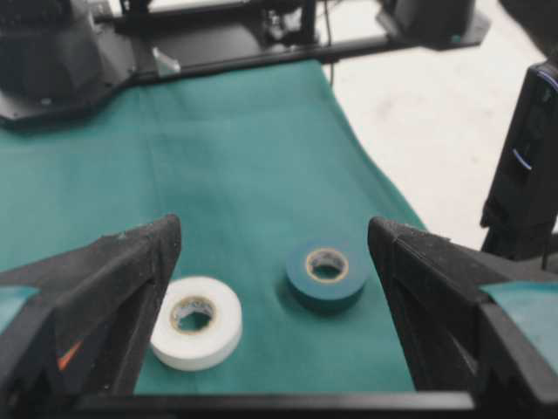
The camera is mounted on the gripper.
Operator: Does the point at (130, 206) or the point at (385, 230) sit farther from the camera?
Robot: the point at (130, 206)
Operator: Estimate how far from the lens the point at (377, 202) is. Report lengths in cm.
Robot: about 56.0 centimeters
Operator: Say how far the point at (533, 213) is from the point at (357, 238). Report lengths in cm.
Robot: about 20.4 centimeters
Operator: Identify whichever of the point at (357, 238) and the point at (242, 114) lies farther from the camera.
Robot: the point at (242, 114)
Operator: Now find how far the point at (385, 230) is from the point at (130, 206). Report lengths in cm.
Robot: about 44.0 centimeters
